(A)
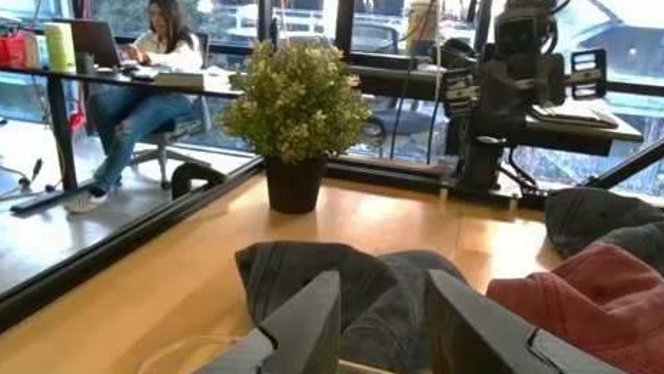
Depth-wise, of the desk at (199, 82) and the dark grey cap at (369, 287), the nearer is the dark grey cap.
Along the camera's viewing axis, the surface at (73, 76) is 2.31 metres out.
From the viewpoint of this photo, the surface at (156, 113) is 3.07 metres away.
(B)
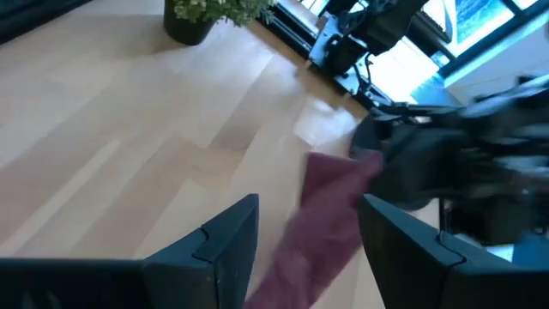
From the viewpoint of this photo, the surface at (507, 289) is 0.04 metres away.
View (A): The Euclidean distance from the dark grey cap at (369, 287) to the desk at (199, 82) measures 2.00 metres.
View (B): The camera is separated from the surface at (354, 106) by 0.60 metres.
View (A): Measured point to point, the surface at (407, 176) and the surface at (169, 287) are 0.46 metres apart.
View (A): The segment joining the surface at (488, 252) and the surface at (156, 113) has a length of 2.90 metres.
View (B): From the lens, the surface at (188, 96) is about 0.39 metres away.
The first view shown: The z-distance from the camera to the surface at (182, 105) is 3.15 metres.
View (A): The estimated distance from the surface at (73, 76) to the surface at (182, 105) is 0.88 metres.
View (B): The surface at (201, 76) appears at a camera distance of 0.42 metres.
